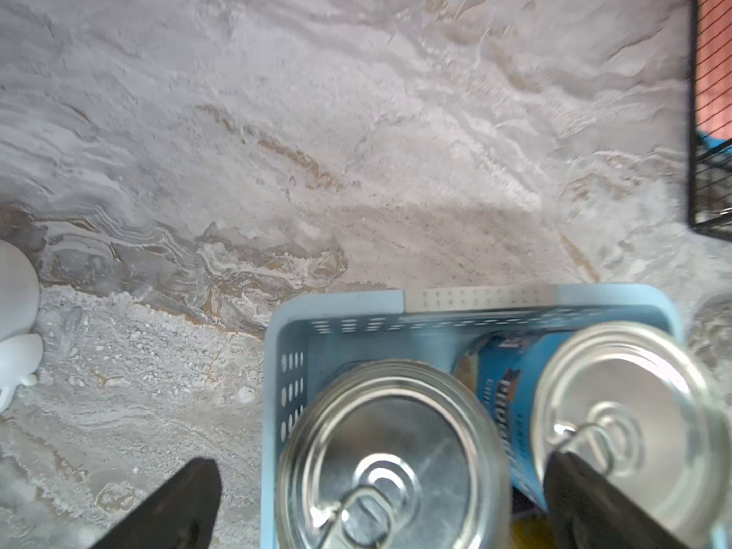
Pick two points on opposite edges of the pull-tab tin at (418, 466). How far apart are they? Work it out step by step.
Physical size ≈ 8.4 cm
Edges: (278, 466), (507, 466)
Size in the image = 507 - 278 = 229 px
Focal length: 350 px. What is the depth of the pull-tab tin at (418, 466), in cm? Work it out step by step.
Depth = focal length * physical size / size in the image = 350 * 8.4 / 229 = 12.8 cm
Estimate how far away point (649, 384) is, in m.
0.138
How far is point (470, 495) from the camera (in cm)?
12.5
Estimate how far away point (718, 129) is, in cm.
27.6
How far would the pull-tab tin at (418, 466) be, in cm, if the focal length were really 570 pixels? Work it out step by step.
Depth = focal length * physical size / size in the image = 570 * 8.4 / 229 = 20.9 cm
